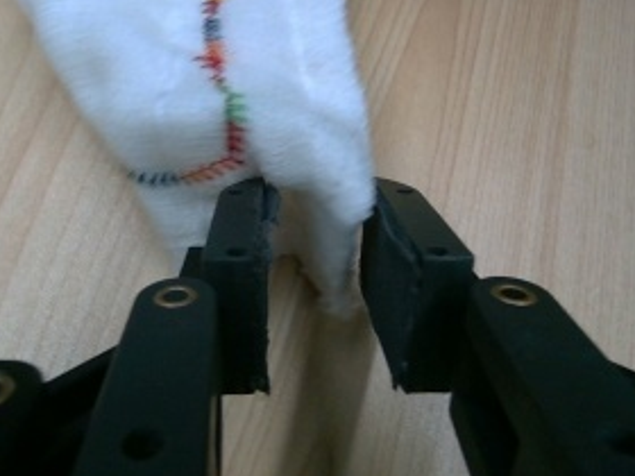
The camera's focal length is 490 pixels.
Input: How far is the cloth @ <189, 64> from me, looking through this camera? I need it in millimetres. Roughly is fine. Just the number.
Output: 89
Input: Is the spot at pixel <475, 447> located more distant from the camera compared to the spot at pixel <257, 21>? Reply YES or NO.
Output: NO
Input: Check if the spot at pixel <384, 391> is closer to camera than the spot at pixel <384, 146>. Reply YES or NO.
Output: YES
Input: How far does the camera sit from the spot at pixel <334, 470>? I need it in millimetres. Roughly is fine. Just the number.
Output: 101
Input: how far away is the spot at pixel <71, 37> from the camera in this shot
I need it in millimetres. Roughly is fine. Just the number.
Output: 91
